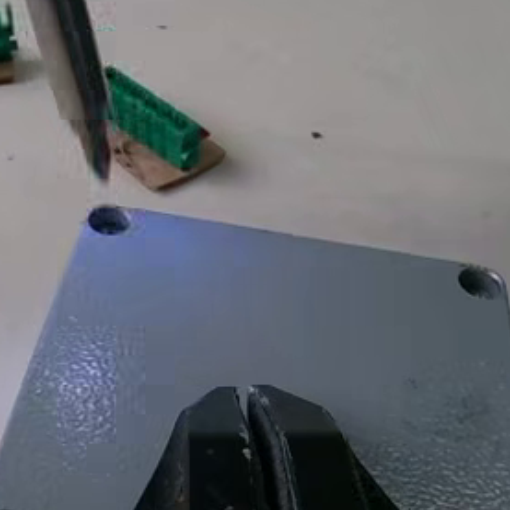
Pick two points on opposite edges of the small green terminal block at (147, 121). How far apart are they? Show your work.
Physical size ≈ 1.4 cm
Endpoints: (136, 139), (161, 101)
Size in pixels = √((161 − 136)² + (139 − 101)²) = 45 px
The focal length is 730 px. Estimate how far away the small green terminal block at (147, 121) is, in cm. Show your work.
Depth = focal length × physical size ÷ size in pixels = 730 × 1.4 ÷ 45 = 22.7 cm
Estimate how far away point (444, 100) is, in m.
0.269
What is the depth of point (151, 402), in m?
0.112
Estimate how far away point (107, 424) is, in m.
0.109
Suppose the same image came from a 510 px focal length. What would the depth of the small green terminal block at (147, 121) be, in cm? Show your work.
Depth = focal length × physical size ÷ size in pixels = 510 × 1.4 ÷ 45 = 15.9 cm
